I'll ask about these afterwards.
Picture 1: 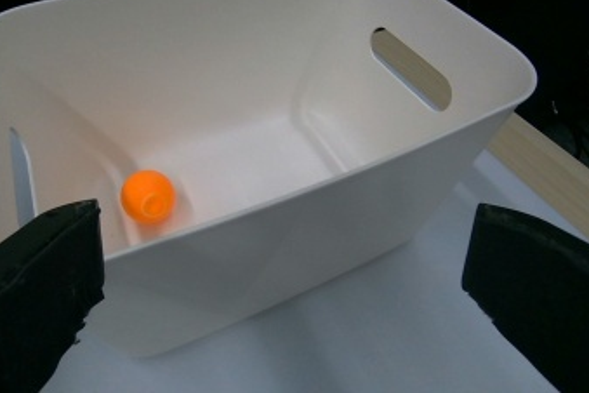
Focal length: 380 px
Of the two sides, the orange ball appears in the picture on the left.
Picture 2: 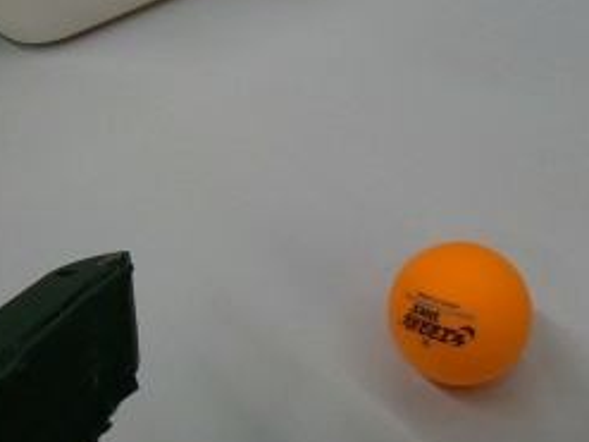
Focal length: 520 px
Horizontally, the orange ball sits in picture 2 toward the right.
